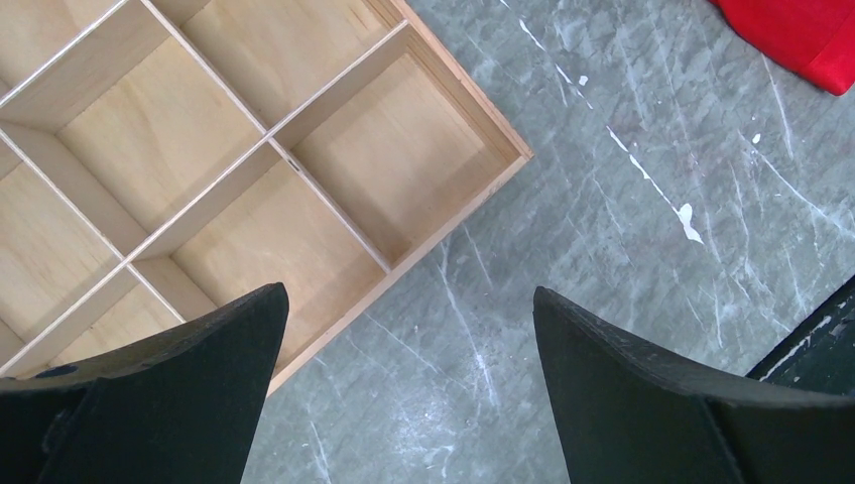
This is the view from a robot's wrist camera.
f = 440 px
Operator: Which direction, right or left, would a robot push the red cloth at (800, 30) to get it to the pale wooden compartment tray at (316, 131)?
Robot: left
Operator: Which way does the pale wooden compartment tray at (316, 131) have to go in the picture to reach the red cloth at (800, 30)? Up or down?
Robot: up
